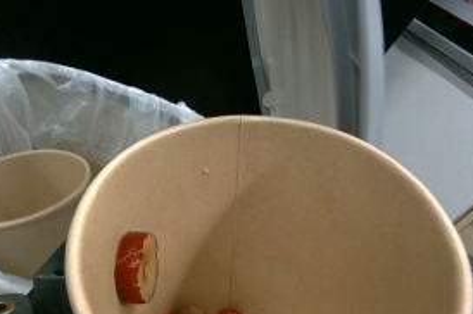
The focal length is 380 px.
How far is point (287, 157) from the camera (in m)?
0.107
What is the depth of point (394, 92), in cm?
148.5
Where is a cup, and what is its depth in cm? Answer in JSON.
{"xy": [308, 238], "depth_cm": 12.0}
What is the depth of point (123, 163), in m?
0.086
